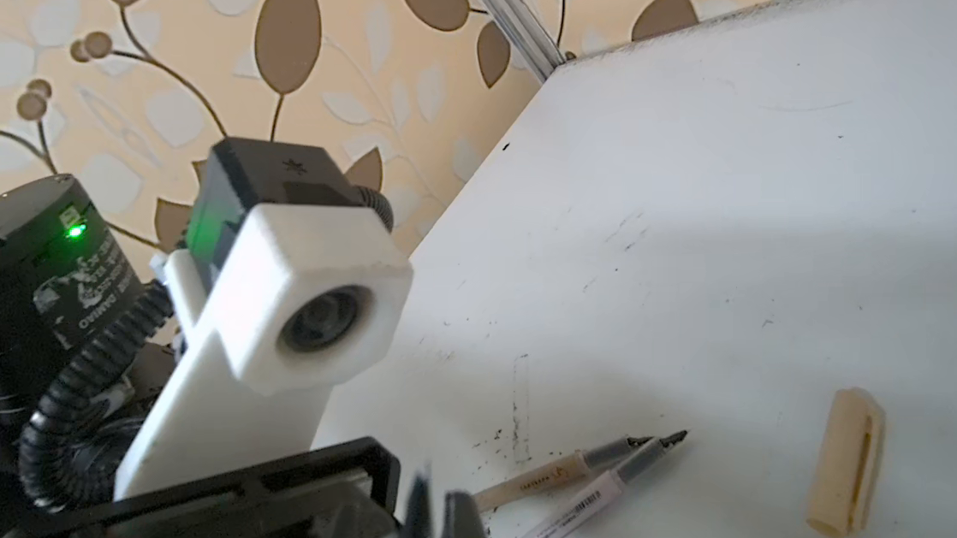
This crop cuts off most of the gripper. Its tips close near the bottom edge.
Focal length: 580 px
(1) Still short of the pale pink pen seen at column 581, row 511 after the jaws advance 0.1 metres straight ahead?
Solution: yes
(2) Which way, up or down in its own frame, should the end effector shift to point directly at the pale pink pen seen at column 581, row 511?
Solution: down
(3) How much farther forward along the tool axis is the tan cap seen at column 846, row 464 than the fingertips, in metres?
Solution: roughly 0.100 metres
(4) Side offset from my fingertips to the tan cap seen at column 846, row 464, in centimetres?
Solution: 18.3 centimetres to the right
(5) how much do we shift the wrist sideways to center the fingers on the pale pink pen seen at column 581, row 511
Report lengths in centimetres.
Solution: 9.8 centimetres to the right
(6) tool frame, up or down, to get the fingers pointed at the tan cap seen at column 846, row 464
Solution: down
